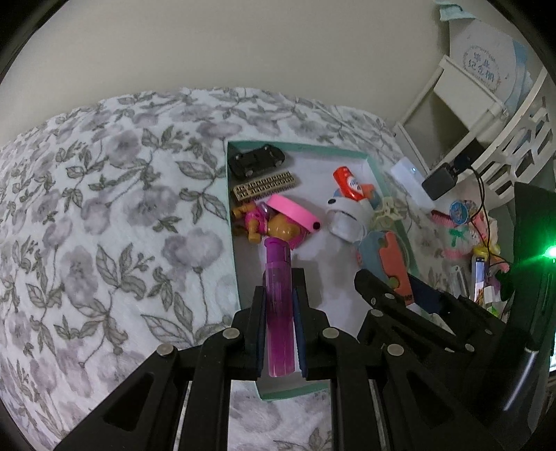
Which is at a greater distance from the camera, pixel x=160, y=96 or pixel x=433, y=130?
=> pixel x=433, y=130
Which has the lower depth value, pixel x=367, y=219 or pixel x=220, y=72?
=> pixel x=367, y=219
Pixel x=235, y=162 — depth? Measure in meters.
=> 0.238 meters
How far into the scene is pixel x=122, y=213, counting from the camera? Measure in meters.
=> 0.206 meters
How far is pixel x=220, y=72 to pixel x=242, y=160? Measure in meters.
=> 0.274 meters
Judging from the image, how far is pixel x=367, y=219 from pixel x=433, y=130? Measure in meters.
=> 0.596 meters
